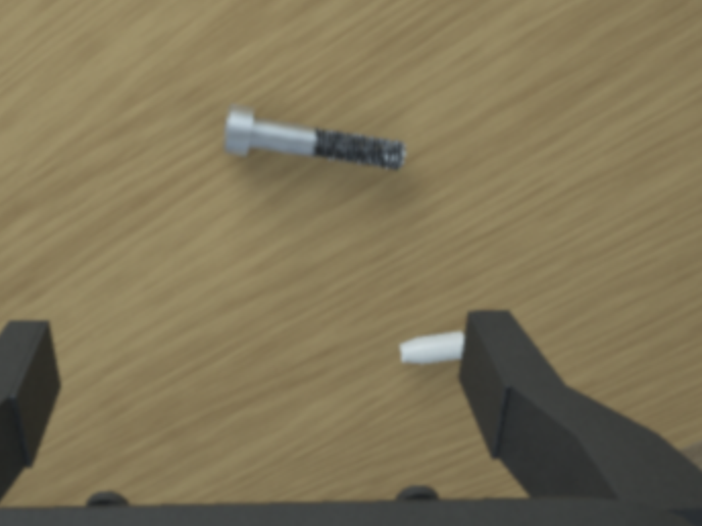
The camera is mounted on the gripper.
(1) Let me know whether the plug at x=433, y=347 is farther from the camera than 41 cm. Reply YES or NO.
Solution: NO
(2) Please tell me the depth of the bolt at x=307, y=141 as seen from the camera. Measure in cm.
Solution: 21.7 cm
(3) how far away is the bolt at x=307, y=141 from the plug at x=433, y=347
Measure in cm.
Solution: 9.5 cm
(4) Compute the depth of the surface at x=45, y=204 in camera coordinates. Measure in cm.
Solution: 23.0 cm
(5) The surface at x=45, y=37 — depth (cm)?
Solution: 20.3 cm
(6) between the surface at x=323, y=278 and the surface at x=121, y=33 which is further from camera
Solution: The surface at x=323, y=278
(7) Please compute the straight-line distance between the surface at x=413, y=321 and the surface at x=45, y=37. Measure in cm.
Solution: 16.1 cm
